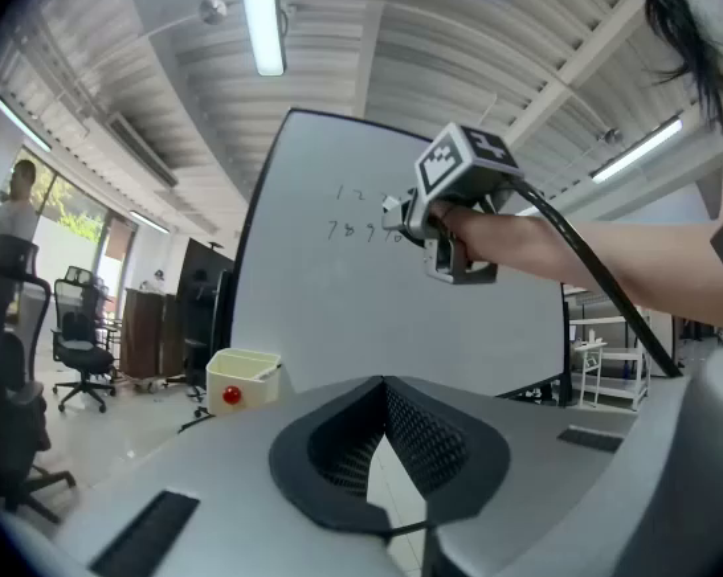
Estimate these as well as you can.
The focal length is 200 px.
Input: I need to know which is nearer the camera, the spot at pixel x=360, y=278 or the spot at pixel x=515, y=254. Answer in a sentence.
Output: The spot at pixel x=515, y=254 is closer.
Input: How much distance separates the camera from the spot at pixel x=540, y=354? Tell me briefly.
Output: Somewhere near 0.532 m.
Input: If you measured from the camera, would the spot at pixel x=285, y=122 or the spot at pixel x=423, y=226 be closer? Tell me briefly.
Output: The spot at pixel x=423, y=226.
